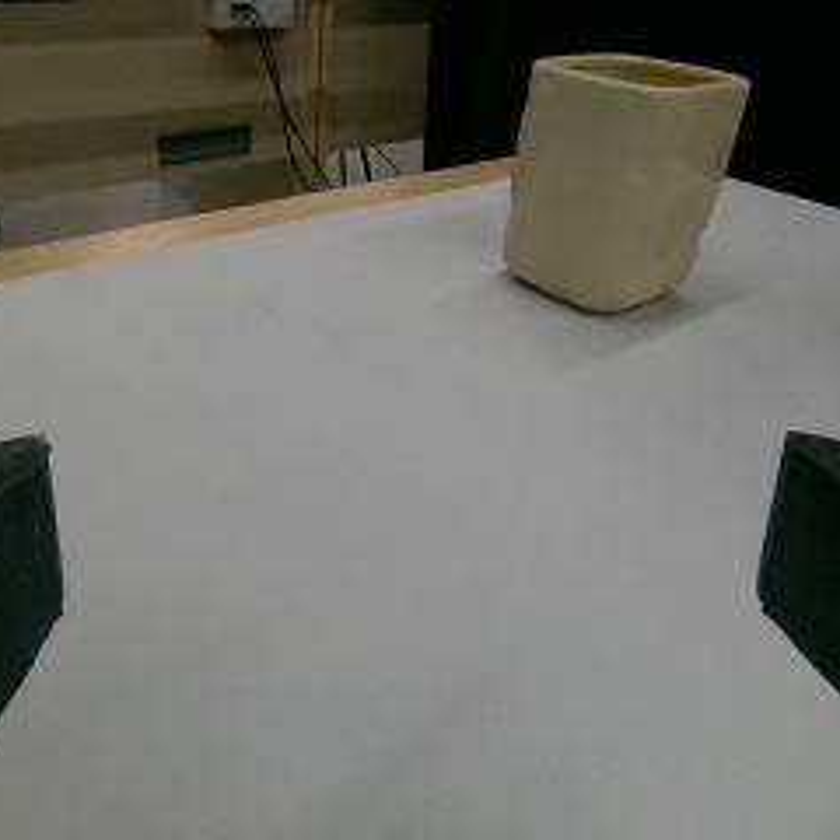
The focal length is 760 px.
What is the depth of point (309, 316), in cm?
36.5
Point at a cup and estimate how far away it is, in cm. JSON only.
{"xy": [624, 180], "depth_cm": 33.7}
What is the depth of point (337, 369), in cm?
32.6
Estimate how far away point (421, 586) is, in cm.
22.1
